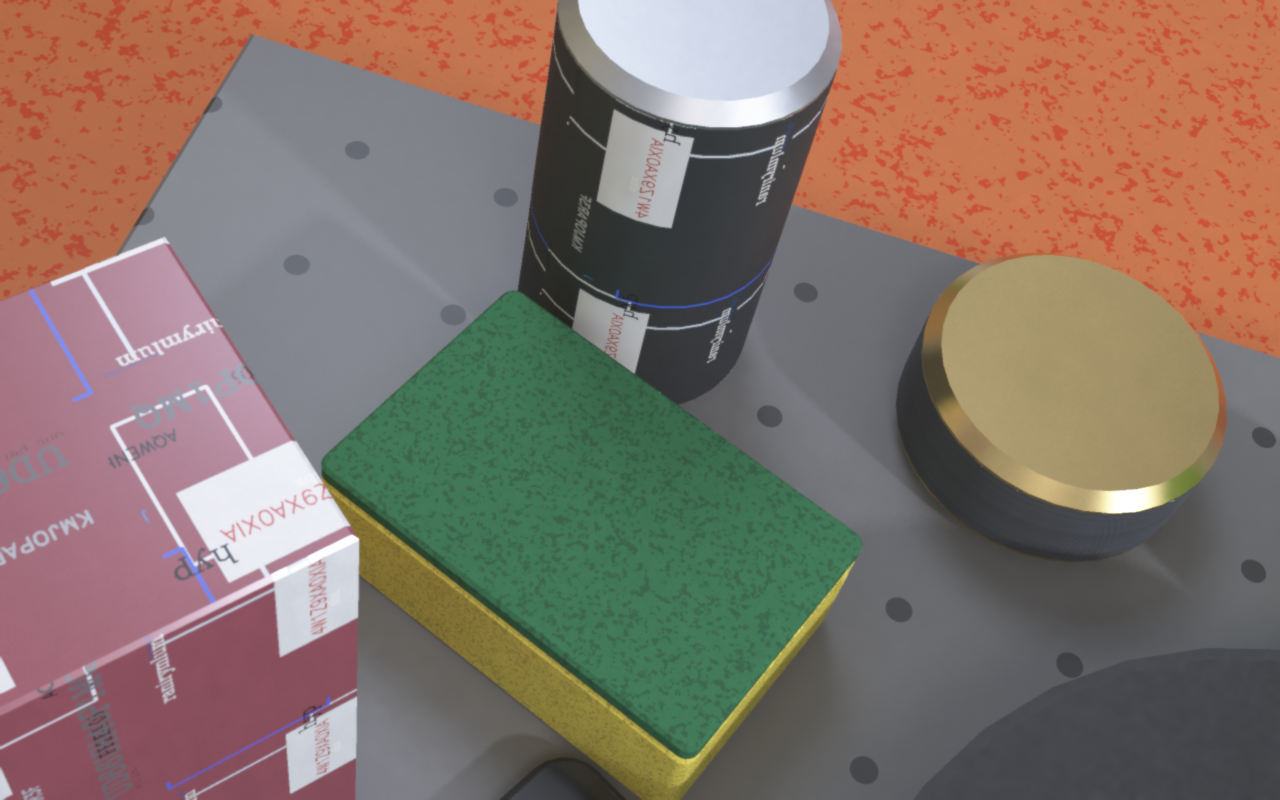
the can at (1059,407) depth (from camera): 17.5 inches
sensor-to-sponge at (587,543) distance: 15.5 inches
point (229,49) vs point (1161,765) closest: point (1161,765)
